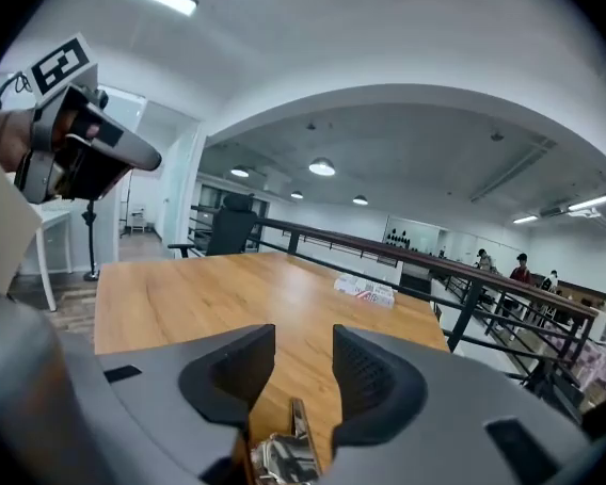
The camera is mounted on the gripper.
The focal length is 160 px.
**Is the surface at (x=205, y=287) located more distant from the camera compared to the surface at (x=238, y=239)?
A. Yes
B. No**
B

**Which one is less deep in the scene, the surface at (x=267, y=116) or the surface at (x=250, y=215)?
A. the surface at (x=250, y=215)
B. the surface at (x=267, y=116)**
A

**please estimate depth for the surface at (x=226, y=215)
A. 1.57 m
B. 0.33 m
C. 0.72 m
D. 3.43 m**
A

